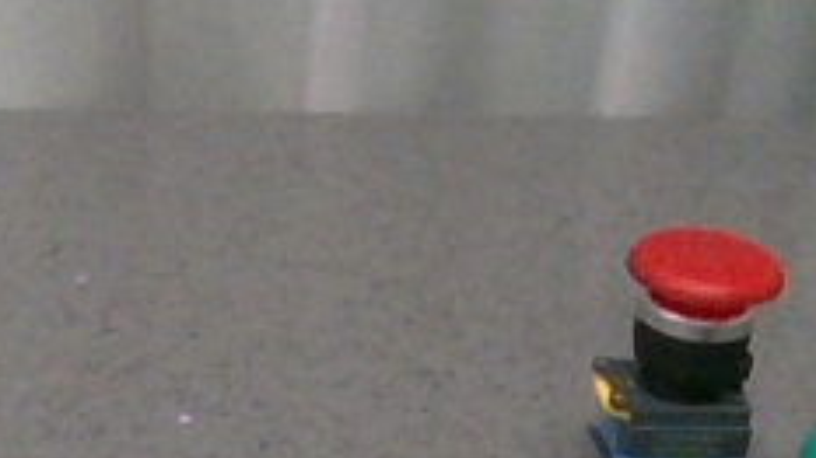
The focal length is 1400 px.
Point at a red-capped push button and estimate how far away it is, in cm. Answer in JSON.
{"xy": [698, 270], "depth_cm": 33.9}
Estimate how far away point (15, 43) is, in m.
0.672
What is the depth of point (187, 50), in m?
0.681
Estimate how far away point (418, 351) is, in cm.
46.3
